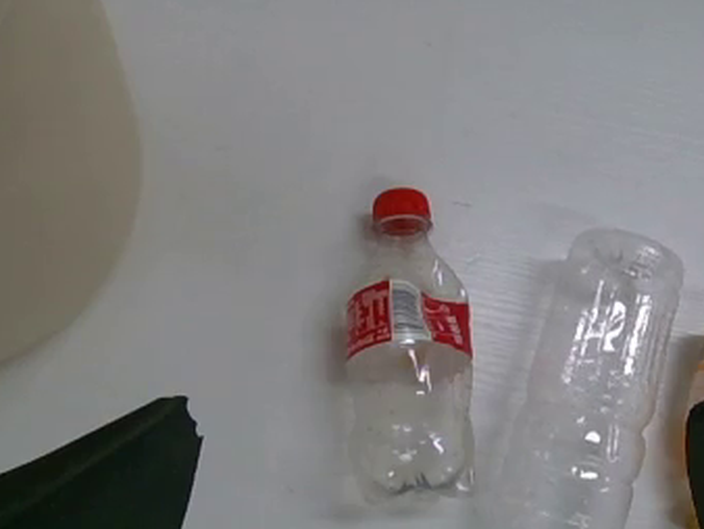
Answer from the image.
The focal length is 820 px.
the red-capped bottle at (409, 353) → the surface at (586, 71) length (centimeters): 22.0
